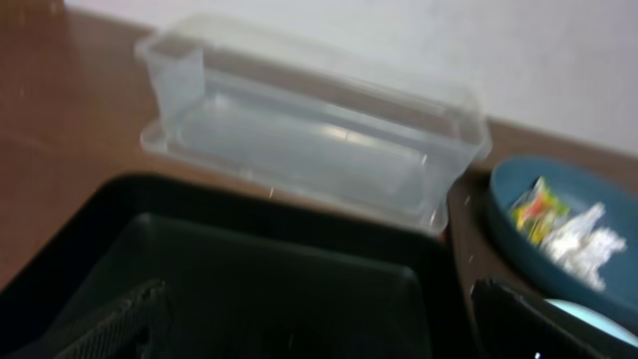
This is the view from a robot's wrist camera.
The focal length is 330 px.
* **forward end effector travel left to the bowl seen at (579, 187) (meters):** 0.27
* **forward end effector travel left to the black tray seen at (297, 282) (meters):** 0.12
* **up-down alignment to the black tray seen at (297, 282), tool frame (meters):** down by 0.11
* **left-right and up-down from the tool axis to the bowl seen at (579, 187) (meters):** right by 0.31, down by 0.11
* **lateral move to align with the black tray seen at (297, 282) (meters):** left by 0.02
